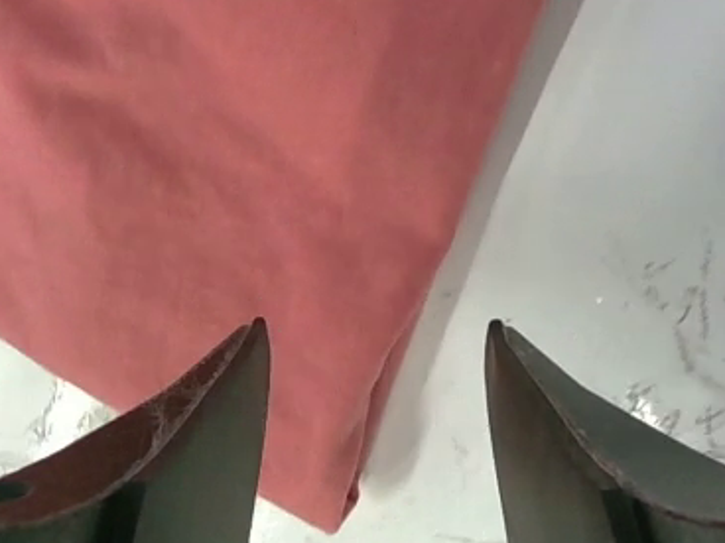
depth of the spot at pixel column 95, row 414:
266 mm
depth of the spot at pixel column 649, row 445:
89 mm
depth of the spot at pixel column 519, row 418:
122 mm
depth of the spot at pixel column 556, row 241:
183 mm
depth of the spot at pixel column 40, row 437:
281 mm
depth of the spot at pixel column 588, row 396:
107 mm
